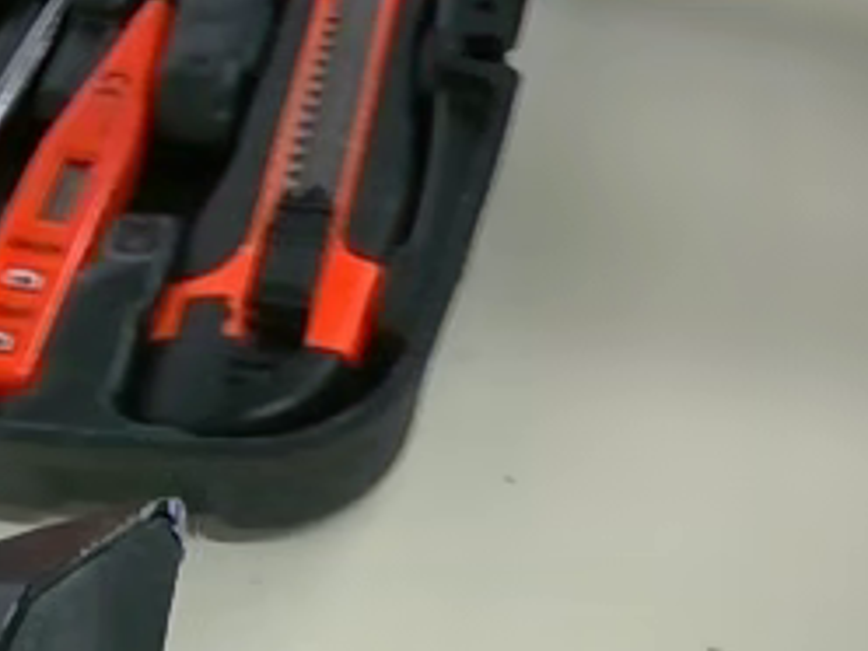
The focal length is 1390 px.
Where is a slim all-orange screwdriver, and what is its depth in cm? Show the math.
Pixel: (64, 211)
Edges: (23, 177), (111, 220)
Span in pixels = √((111 - 23)² + (220 - 177)²) = 98 px
Actual span ≈ 1.9 cm
Distance = focal length × actual span / span in pixels = 1390 × 1.9 / 98 = 26.9 cm
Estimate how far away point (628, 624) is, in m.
0.231
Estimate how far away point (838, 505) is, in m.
0.249
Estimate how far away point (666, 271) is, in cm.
27.9
